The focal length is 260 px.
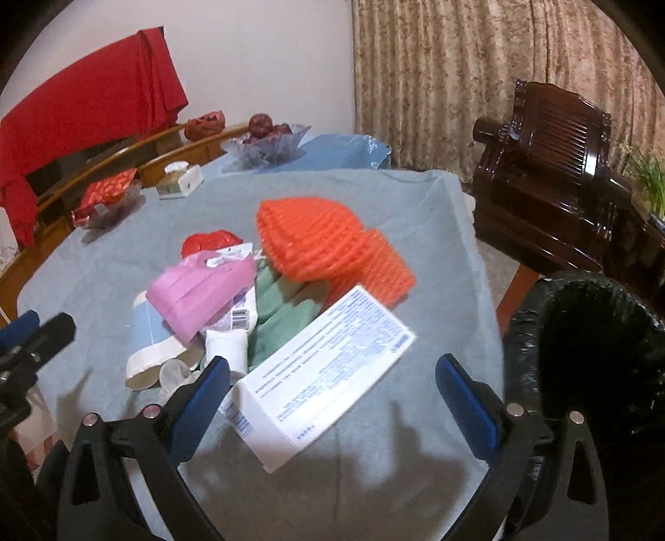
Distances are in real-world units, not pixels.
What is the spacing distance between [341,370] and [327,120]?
8.073ft

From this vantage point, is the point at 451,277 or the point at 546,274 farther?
the point at 546,274

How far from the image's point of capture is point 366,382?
0.463ft

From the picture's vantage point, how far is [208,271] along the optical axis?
0.556 ft

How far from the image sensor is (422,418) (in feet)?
0.472

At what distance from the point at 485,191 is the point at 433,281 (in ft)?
3.612

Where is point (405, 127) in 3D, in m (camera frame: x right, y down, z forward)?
(0.650, -1.393, 1.902)

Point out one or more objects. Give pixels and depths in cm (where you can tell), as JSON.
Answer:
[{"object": "bin", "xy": [590, 341]}, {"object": "white box", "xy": [324, 379], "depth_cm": 14.1}]

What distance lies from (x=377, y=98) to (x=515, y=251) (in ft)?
6.101

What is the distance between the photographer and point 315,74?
1.682 meters

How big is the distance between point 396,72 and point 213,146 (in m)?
1.688

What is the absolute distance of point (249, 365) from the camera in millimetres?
171

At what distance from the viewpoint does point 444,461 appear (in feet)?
0.383

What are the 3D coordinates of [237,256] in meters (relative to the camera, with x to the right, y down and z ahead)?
(-0.086, -0.025, 0.221)

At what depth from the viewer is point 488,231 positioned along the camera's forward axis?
1123 millimetres

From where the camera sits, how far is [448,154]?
1791 mm

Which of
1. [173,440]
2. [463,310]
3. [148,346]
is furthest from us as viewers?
[463,310]

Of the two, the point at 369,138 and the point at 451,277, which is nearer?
the point at 451,277
